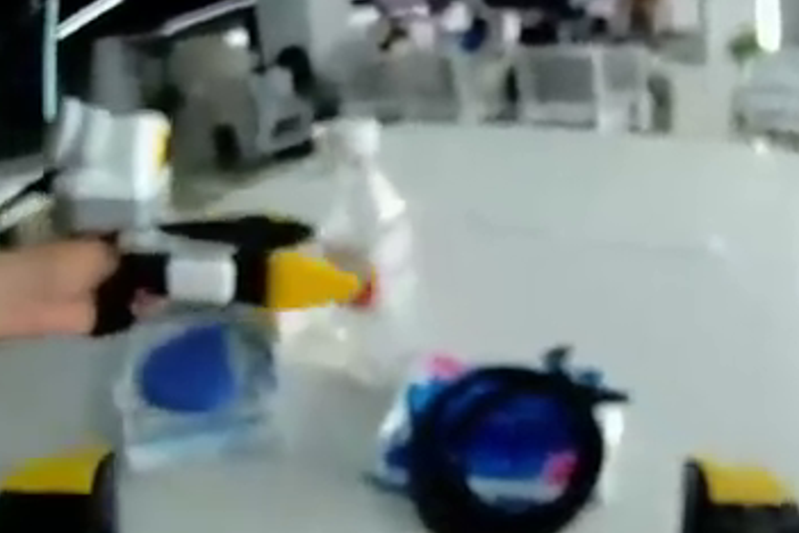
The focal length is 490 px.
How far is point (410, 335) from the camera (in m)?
0.382
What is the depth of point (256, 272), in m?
0.234
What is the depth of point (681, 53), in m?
4.366
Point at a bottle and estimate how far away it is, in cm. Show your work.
Pixel: (363, 233)
Opposite edges: (324, 252), (413, 252)
Apparent size = 413 - 324 = 89 px
Real size ≈ 5.6 cm
Depth = focal length * real size / apparent size = 490 * 5.6 / 89 = 30.8 cm
